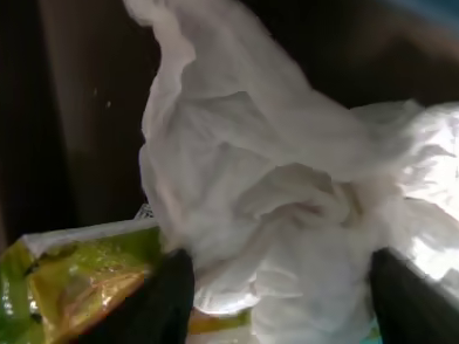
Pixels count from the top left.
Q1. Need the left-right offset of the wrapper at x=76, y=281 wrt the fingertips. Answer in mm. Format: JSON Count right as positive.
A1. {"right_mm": -47}

